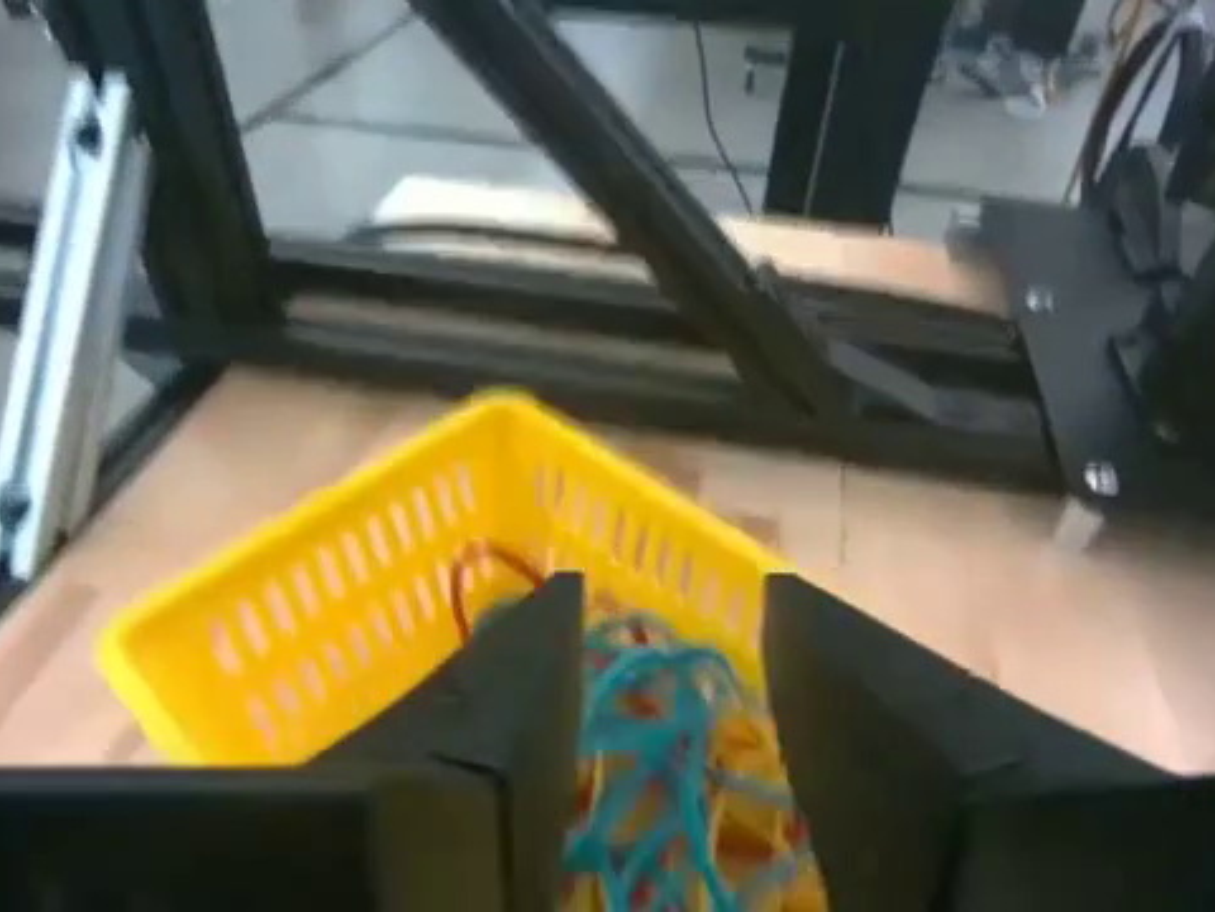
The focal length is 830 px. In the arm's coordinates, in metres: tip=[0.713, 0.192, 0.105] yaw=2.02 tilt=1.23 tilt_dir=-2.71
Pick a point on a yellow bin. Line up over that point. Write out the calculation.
Yellow bin: pixel (307, 606)
Spot straight below the gripper: (631, 873)
Gap right in the image ≈ -0.075 m
Gap up in the image ≈ 0.053 m
Image right, in the arm's axes = (cos(yaw), sin(yaw)) = (cos(2.02), sin(2.02)) = (-0.434, 0.901)
Image up, in the arm's axes = (-sin(yaw), cos(yaw)) = (-0.901, -0.434)
Move = gap right × image right + gap up × image up = -0.075 × (-0.434, 0.901) + 0.053 × (-0.901, -0.434) = (-0.015, -0.091) m
Target = tip + move = (0.713, 0.192) + (-0.015, -0.091) = (0.698, 0.101) m
Length of the move = √((-0.015)² + (-0.091)²) = 0.092 m
Lined up already (within 0.02 m)? 0.092 ≥ 0.02, so no
